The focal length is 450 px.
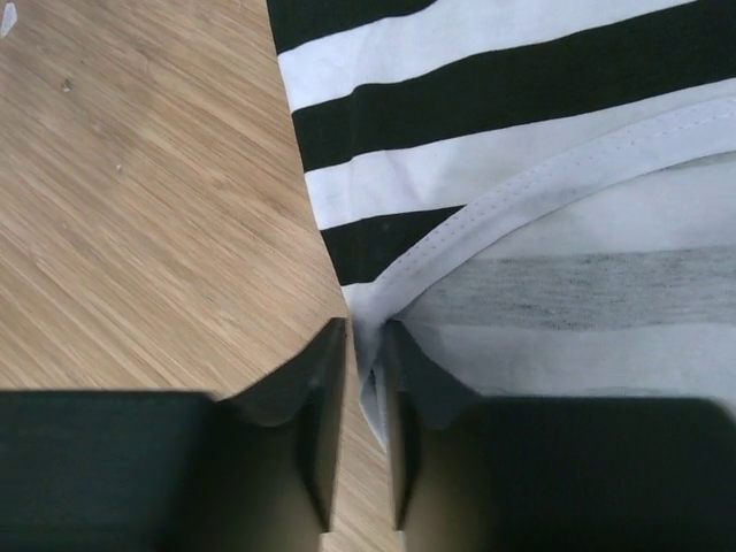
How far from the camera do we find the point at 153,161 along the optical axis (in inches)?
7.19

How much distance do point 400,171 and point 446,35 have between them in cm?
3.8

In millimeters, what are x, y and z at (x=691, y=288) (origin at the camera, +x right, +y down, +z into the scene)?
(78, 3, 107)

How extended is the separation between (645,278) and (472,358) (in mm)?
50

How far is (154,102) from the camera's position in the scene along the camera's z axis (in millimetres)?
179

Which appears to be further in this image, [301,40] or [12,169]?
[12,169]

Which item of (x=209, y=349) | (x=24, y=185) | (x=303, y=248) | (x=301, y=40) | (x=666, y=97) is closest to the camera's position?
(x=666, y=97)

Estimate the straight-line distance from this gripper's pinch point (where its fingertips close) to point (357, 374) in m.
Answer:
0.021

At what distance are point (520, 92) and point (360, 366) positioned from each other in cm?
9.4

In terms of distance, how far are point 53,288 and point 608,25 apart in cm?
24.3

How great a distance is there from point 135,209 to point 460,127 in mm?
141

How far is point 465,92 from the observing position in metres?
0.121

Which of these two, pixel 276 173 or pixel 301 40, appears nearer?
pixel 301 40

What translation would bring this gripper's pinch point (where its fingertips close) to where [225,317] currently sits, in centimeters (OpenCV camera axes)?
(-5.4, -0.1, 2.9)

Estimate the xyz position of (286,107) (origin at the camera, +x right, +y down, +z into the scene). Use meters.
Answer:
(-0.029, -0.059, 0.159)

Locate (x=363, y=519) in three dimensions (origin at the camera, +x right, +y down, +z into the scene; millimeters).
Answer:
(-2, 91, 167)

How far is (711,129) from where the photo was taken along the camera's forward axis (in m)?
0.101

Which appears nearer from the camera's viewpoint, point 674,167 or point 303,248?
point 674,167

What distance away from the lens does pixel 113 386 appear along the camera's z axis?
20.6cm

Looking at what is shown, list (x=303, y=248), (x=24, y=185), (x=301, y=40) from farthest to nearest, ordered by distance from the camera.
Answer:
(x=24, y=185) > (x=303, y=248) > (x=301, y=40)

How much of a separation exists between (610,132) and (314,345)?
9.0 centimetres

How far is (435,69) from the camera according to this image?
0.406 ft

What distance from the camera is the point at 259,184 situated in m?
0.166

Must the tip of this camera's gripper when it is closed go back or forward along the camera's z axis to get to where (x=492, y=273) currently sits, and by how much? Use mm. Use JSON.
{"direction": "back", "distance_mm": 23}

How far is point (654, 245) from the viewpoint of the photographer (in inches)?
4.30

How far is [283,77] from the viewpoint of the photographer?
5.77 inches

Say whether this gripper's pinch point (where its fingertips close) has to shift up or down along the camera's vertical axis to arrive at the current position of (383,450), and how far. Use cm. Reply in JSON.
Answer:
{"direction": "down", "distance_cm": 4.4}
